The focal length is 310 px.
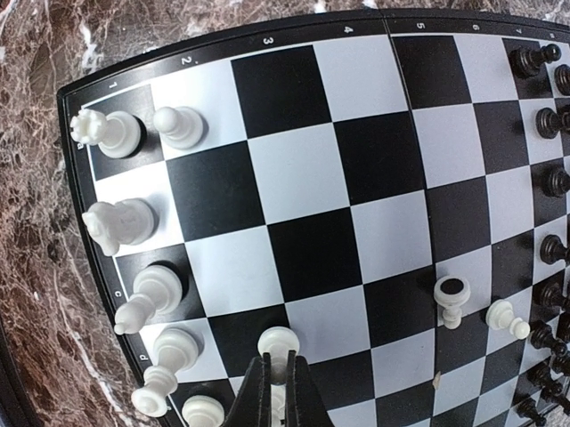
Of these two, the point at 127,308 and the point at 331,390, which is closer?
the point at 127,308

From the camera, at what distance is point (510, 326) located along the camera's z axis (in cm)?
10.5

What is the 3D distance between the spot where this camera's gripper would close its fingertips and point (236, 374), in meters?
0.036

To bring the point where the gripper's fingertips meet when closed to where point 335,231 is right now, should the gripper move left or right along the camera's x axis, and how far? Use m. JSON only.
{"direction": "right", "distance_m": 0.021}

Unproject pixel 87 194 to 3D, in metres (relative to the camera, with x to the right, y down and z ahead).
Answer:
(-0.077, -0.008, 0.108)

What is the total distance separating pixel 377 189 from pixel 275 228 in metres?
0.041

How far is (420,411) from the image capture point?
12.7 centimetres

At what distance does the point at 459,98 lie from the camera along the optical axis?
10.6cm

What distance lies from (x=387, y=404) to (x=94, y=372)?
160 mm

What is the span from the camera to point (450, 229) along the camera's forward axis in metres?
0.113

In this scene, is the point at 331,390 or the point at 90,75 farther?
the point at 331,390

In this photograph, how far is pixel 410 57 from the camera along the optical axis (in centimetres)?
10.4

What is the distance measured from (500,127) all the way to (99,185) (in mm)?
173

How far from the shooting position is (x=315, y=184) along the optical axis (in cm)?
10.9

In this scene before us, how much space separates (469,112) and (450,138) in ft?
0.055

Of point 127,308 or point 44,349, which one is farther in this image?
point 44,349

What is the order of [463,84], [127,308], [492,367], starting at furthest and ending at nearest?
[492,367]
[463,84]
[127,308]

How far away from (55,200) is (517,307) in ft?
0.794

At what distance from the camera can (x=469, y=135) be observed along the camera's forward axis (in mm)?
108

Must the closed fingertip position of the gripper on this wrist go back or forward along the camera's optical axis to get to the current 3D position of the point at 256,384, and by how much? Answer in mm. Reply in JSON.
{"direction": "back", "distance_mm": 20}

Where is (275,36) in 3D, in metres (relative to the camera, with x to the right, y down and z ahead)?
(0.000, -0.067, 0.102)

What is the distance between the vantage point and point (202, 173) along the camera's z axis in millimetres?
108

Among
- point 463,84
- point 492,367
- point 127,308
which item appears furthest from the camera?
point 492,367

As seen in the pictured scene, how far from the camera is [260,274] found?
0.371ft

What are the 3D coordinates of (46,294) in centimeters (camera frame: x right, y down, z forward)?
(-12.6, 4.4, 13.0)

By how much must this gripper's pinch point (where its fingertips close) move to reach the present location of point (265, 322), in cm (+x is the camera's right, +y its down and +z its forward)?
(-0.5, -0.9, 2.2)

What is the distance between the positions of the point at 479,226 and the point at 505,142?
41 millimetres
